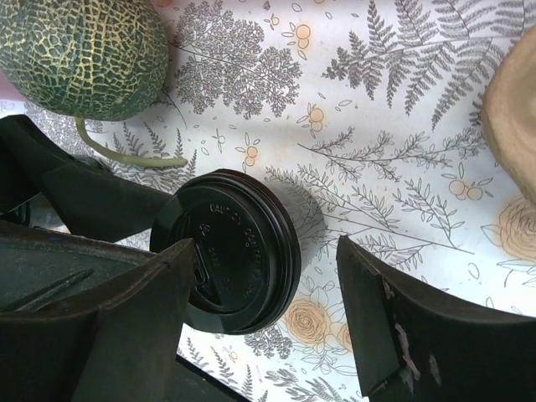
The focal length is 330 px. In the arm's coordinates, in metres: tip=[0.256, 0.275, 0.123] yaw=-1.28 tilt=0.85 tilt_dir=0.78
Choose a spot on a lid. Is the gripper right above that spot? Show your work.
Lid: at (248, 259)
Where the gripper would land: (278, 240)
Gap right in the image ≈ -0.015 m
Gap up in the image ≈ -0.010 m
Image right, in the arm's axes = (cos(yaw), sin(yaw)) = (cos(-1.28), sin(-1.28)) = (0.287, -0.958)
Image up, in the arm's axes = (-sin(yaw), cos(yaw)) = (0.958, 0.287)
Move = gap right × image right + gap up × image up = -0.015 × (0.287, -0.958) + (-0.010) × (0.958, 0.287) = (-0.014, 0.011) m
Target = tip + move = (0.256, 0.275) + (-0.014, 0.011) = (0.242, 0.286) m
Distance to move = √((-0.014)² + 0.011²) = 0.018 m
Lined up (within 0.02 m)? 0.018 < 0.02, so yes
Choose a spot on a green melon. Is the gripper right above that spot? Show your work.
Green melon: at (86, 59)
Where the gripper would land: (278, 240)
Gap right in the image ≈ -0.136 m
Gap up in the image ≈ 0.102 m
Image right, in the arm's axes = (cos(yaw), sin(yaw)) = (cos(-1.28), sin(-1.28)) = (0.287, -0.958)
Image up, in the arm's axes = (-sin(yaw), cos(yaw)) = (0.958, 0.287)
Move = gap right × image right + gap up × image up = -0.136 × (0.287, -0.958) + 0.102 × (0.958, 0.287) = (0.059, 0.160) m
Target = tip + move = (0.256, 0.275) + (0.059, 0.160) = (0.315, 0.435) m
Distance to move = √(0.059² + 0.160²) = 0.171 m
Lined up (within 0.02 m)? 0.171 ≥ 0.02, so no
